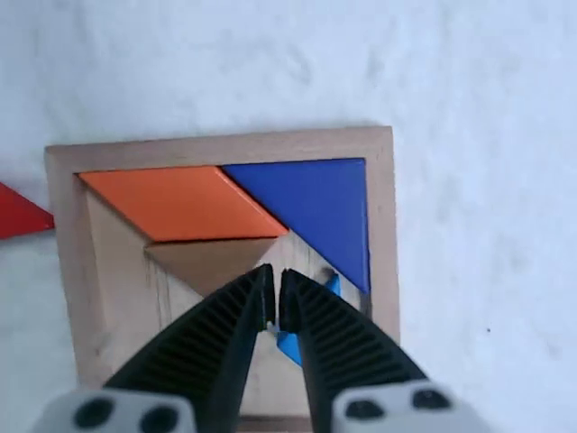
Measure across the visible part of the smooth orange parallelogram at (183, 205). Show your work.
Physical size: about 2.7 cm
Opposite edges: (182, 168), (184, 240)
Size in pixels = sqrt((184 - 182)^2 + (240 - 168)^2) = 72 px
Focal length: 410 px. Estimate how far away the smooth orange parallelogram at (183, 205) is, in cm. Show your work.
Depth = focal length * physical size / size in pixels = 410 * 2.7 / 72 = 15.4 cm
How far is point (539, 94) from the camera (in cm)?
14.4
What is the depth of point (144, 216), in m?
0.154
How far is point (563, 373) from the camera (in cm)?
16.2
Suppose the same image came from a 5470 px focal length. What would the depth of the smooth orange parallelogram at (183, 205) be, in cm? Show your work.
Depth = focal length * physical size / size in pixels = 5470 * 2.7 / 72 = 205.1 cm
